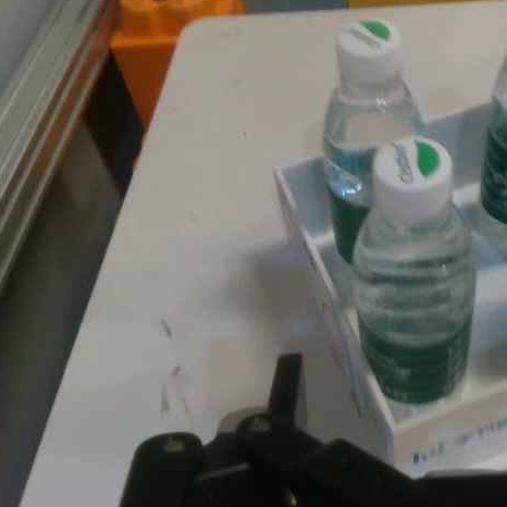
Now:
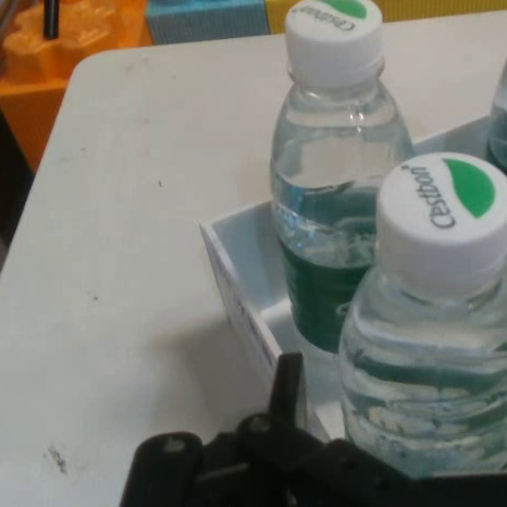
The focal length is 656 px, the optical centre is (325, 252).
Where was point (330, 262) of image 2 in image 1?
[359, 203]
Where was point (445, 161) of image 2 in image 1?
[416, 142]
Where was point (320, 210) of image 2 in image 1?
[354, 166]
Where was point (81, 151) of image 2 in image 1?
[185, 104]
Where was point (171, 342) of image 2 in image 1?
[246, 254]
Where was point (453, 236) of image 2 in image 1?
[411, 187]
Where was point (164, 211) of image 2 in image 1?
[247, 157]
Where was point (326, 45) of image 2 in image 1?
[361, 58]
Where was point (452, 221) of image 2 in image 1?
[411, 178]
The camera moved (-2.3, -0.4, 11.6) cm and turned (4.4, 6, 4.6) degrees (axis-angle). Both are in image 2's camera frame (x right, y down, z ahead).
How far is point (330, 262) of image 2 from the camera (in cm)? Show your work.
In image 1: (359, 203)
Lens distortion: small
With the camera's turn undone = (359, 203) rotated by (-4.4, -6, -4.6) degrees = (288, 254)
Shift in x = 288 - 330 = -42 px
Pixels from centre = 288 - 325 = -37 px
Depth = (focal length * move right - pixels from centre * move ahead) / shift = (656 * (-2.3) - (-37) * 11.6) / (-42) = (-1508.8 - (-429.2)) / (-42) = -1079.6 / (-42) = 25.7 cm
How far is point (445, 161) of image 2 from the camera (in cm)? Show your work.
In image 1: (416, 142)
Lens distortion: small
With the camera's turn undone = (416, 142) rotated by (-4.4, -6, -4.6) degrees = (339, 190)
Shift in x = 339 - 445 = -106 px
Pixels from centre = 339 - 325 = 14 px
Depth = (focal length * move right - pixels from centre * move ahead) / shift = (656 * (-2.3) - 14 * 11.6) / (-106) = (-1508.8 - 162.4) / (-106) = -1671.2 / (-106) = 15.8 cm
